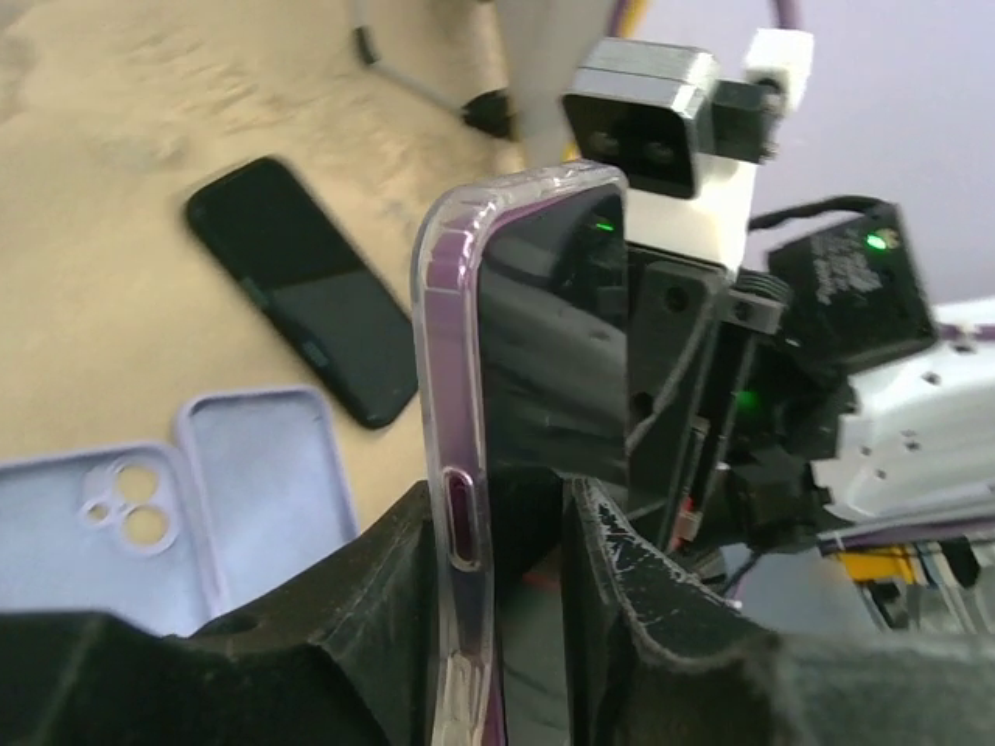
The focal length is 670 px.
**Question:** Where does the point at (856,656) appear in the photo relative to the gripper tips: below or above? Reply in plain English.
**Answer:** In the photo, the point at (856,656) is below the gripper tips.

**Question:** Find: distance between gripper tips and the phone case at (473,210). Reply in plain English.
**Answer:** Something like 7.0 cm.

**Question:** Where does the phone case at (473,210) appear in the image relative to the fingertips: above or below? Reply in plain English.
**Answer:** The phone case at (473,210) appears above the fingertips in the image.

